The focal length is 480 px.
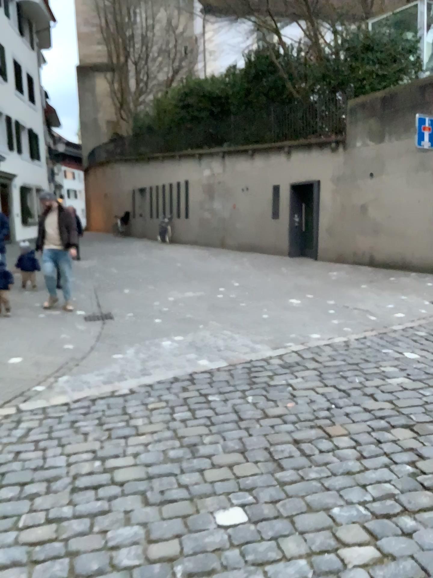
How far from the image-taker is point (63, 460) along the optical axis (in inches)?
105

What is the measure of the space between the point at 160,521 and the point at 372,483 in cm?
102

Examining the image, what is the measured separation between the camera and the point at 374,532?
77.2 inches

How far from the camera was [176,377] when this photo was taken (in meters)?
3.99

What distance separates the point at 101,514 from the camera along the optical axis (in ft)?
7.12

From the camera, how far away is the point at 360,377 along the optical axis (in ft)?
12.4

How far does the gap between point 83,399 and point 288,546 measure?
6.93ft

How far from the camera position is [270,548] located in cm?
189

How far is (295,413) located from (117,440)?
45.3 inches

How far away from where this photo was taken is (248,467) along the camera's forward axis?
252cm

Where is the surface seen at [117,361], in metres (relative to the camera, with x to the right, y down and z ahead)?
(-0.90, 0.72, 4.41)

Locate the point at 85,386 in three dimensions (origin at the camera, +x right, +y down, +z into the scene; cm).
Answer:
(-103, 82, 384)

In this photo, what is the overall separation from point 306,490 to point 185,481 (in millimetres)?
601

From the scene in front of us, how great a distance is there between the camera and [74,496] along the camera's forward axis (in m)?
2.32

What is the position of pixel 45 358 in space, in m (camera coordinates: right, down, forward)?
(-1.60, 0.72, 4.53)

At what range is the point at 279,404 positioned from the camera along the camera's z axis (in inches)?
131
